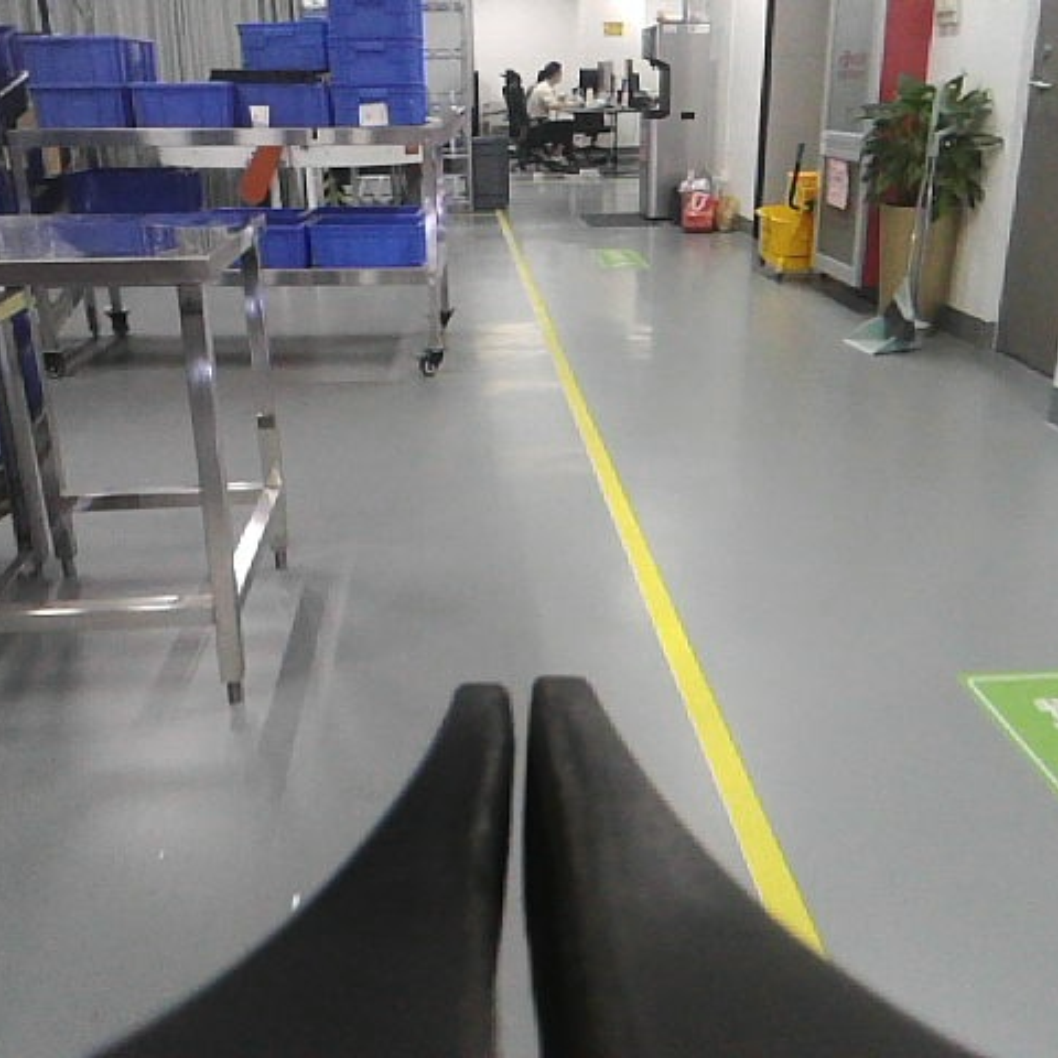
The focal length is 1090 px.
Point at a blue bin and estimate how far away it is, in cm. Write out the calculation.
Pixel: (206, 104)
Edge pixels: (133, 104), (236, 104)
Size in the image = 236 - 133 = 103 px
Actual size: about 36.6 cm
Depth = focal length * actual size / size in the image = 1090 * 36.6 / 103 = 387.3 cm
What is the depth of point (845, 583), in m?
2.34
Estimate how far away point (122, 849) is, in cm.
153.5
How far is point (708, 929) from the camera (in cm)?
7.2
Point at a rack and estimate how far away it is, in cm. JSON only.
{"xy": [166, 142], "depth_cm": 381.5}
